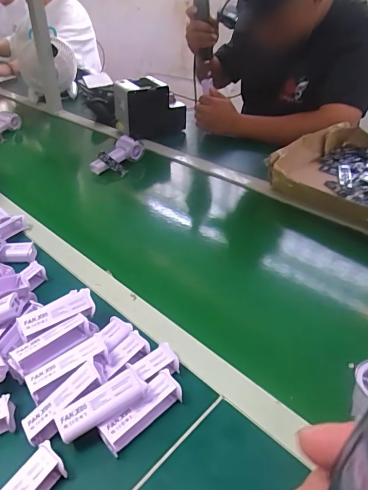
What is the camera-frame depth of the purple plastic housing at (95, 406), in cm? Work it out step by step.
Edge pixels: (59, 434), (143, 380)
Real span across the view ≈ 10.9 cm
Apparent span = √((143 − 59)² + (434 − 380)²) = 100 px
Focal length ≈ 390 px
Depth = focal length × real span ÷ apparent span = 390 × 10.9 ÷ 100 = 42.5 cm
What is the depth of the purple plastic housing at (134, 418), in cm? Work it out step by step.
Edge pixels: (104, 443), (177, 381)
Real span across the view ≈ 10.7 cm
Apparent span = √((177 − 104)² + (443 − 381)²) = 96 px
Depth = focal length × real span ÷ apparent span = 390 × 10.7 ÷ 96 = 43.5 cm
